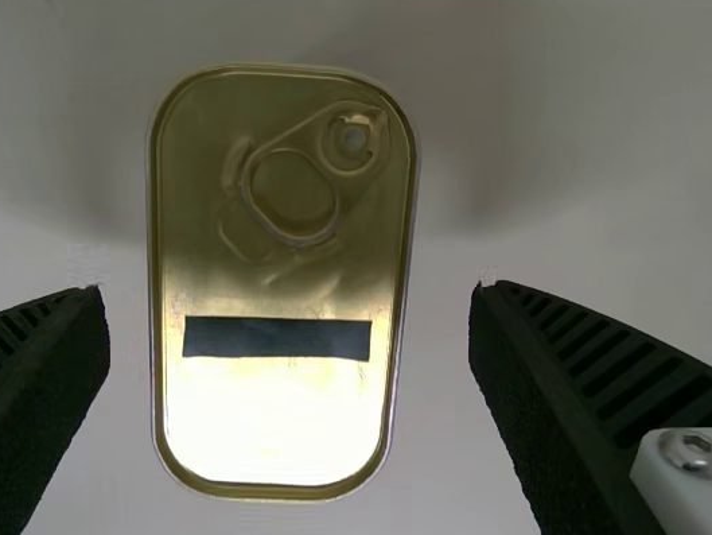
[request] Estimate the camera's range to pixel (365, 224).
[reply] Approximately 11.6 cm
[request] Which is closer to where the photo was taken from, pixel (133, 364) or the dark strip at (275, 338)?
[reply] The dark strip at (275, 338)
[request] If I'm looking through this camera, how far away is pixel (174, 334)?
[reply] Approximately 11.9 cm
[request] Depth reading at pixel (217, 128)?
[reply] Approximately 10.8 cm
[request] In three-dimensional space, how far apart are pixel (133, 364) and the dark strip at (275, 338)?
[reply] Approximately 7.3 cm
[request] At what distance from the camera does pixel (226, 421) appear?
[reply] Approximately 12.5 cm
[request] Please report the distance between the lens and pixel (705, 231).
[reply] Approximately 17.2 cm
